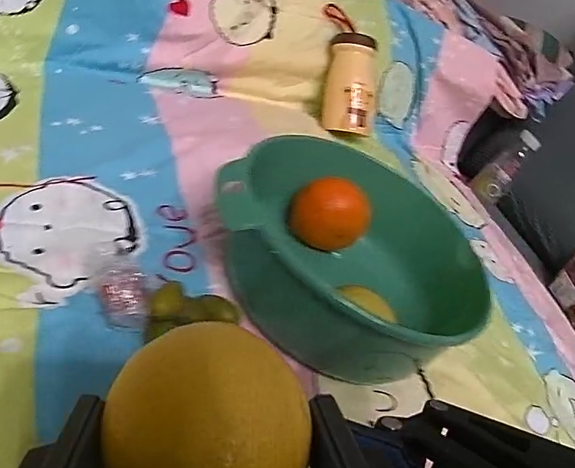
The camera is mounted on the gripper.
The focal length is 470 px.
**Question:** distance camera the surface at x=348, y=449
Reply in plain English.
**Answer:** Roughly 0.092 m.

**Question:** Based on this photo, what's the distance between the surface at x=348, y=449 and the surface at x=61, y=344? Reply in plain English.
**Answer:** Somewhere around 0.194 m.

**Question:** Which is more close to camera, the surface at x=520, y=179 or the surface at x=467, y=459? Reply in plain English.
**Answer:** Looks like the surface at x=467, y=459.

